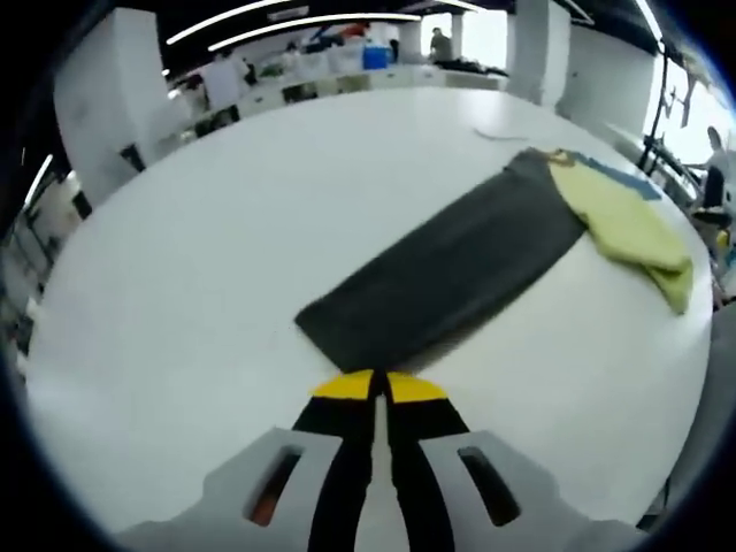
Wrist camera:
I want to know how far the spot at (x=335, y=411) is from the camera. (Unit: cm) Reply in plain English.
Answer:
Looking through the camera, the spot at (x=335, y=411) is about 7.9 centimetres away.
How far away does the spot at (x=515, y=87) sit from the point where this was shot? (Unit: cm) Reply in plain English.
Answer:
The distance from the camera to the spot at (x=515, y=87) is 174.5 centimetres.
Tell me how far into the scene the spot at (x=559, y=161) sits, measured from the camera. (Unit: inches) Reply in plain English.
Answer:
The z-distance from the camera to the spot at (x=559, y=161) is 13.0 inches.
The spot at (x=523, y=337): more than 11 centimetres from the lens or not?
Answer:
yes
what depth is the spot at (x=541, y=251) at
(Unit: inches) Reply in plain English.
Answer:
Seen from the camera, the spot at (x=541, y=251) lies at a depth of 7.8 inches.
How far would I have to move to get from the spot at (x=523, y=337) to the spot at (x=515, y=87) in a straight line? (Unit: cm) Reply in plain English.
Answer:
In the real scene, the spot at (x=523, y=337) and the spot at (x=515, y=87) are separated by 291.6 centimetres, point to point.
